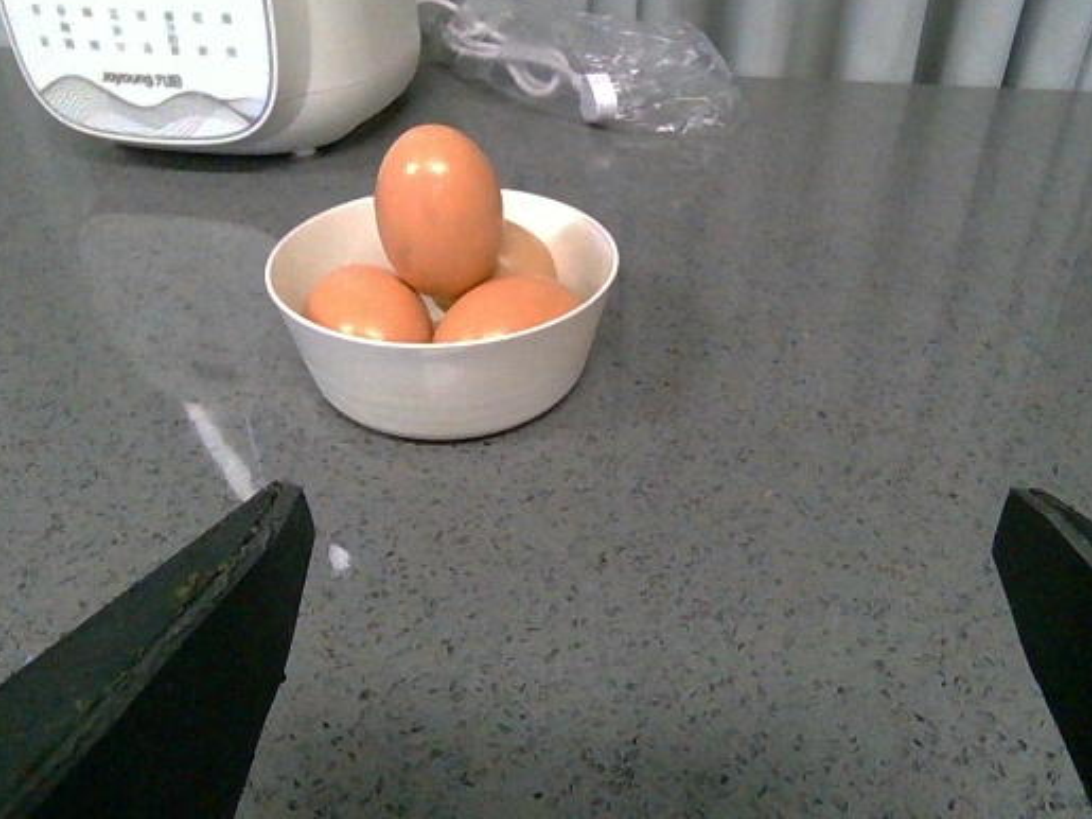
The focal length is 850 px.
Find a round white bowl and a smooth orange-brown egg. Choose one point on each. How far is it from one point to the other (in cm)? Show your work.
Round white bowl: at (406, 389), depth ≈ 25.4 cm
Smooth orange-brown egg: at (359, 300), depth ≈ 27.1 cm
Gap in the image plane ≈ 3.3 cm
Depth gap = 27.1 − 25.4 = 1.7 cm
Total distance = √(gap in the image plane² + depth gap²) = √(3.3² + 1.7²) = 3.7 cm
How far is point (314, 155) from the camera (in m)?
0.502
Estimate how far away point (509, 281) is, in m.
0.279
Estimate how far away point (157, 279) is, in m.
0.369
